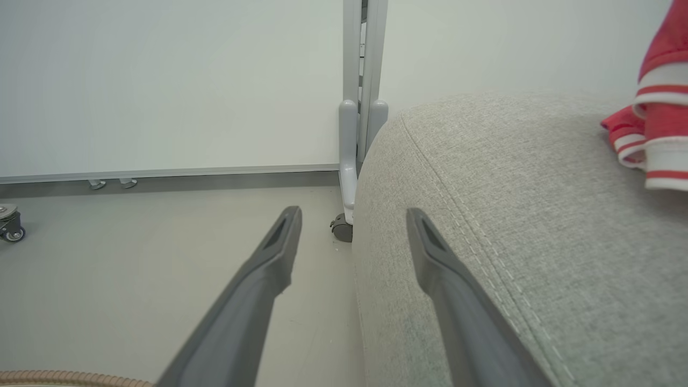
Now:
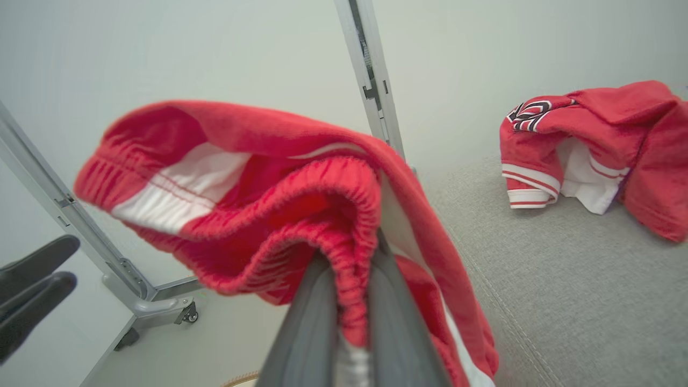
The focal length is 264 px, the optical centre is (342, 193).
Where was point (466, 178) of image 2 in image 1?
[499, 110]
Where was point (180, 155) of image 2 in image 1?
out of view
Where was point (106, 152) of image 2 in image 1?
moved
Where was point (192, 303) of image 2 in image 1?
[15, 214]
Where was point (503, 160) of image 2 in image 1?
[676, 54]
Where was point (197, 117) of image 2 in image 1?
moved
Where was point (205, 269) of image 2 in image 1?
moved
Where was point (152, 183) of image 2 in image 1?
out of view
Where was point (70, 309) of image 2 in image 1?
out of view
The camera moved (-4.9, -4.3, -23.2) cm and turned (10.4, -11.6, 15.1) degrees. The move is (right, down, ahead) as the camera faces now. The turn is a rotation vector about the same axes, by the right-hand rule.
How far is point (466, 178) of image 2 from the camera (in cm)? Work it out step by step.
Same point in image 1: (499, 110)
Lens distortion: small
Corrected for the turn = (499, 110) rotated by (-10.4, 11.6, -15.1) degrees = (544, 104)
Shift in x = 544 - 466 = 78 px
Pixels from centre = 544 - 342 = 202 px
Depth = (focal length * move right - pixels from centre * move ahead) / shift = (264 * (-4.9) - 202 * (-23.2)) / 78 = (-1293.6 - (-4686.4)) / 78 = 3392.8 / 78 = 43.5 cm
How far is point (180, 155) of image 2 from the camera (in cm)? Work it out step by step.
Same point in image 1: out of view, so can't triangulate
Depth: about 8.8 cm
